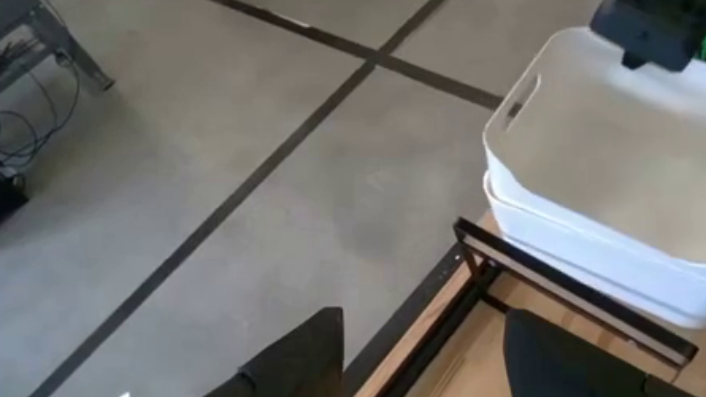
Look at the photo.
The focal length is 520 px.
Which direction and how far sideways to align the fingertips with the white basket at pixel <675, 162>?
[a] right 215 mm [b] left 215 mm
a
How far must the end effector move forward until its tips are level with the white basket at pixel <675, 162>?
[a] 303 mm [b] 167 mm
a
